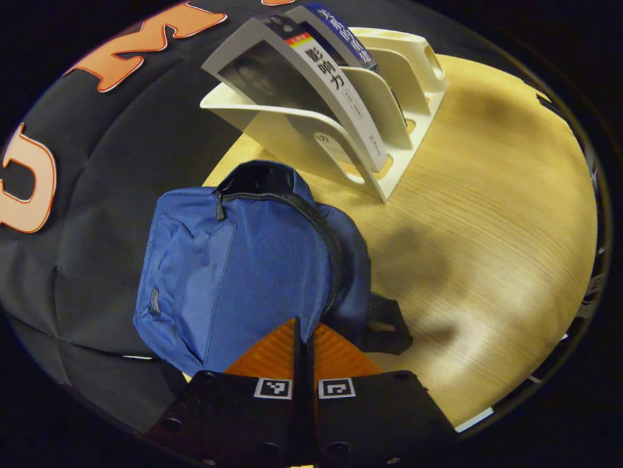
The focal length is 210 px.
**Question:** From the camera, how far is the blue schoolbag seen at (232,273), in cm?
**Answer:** 21.7

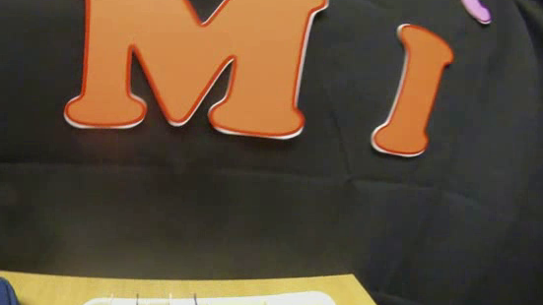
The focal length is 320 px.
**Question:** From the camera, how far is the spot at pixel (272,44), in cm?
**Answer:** 43.7

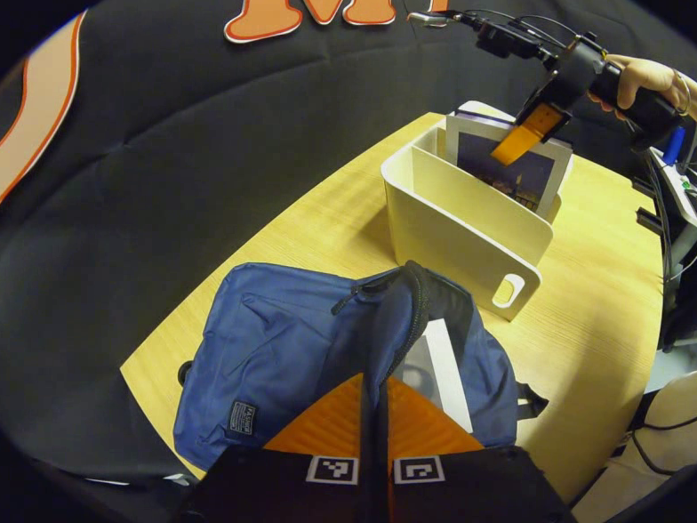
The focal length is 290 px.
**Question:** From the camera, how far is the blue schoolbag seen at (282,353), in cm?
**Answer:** 30.9

